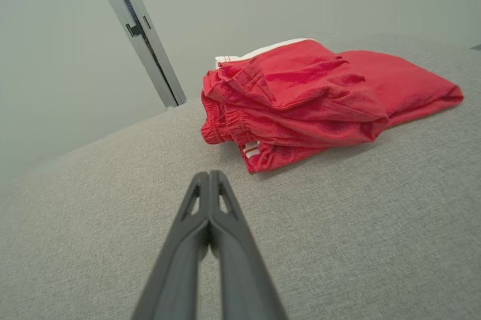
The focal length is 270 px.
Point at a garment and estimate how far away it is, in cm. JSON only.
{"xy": [301, 99], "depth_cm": 23.3}
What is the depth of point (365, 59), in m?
0.337
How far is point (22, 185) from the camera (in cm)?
49.6
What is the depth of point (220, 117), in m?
0.283
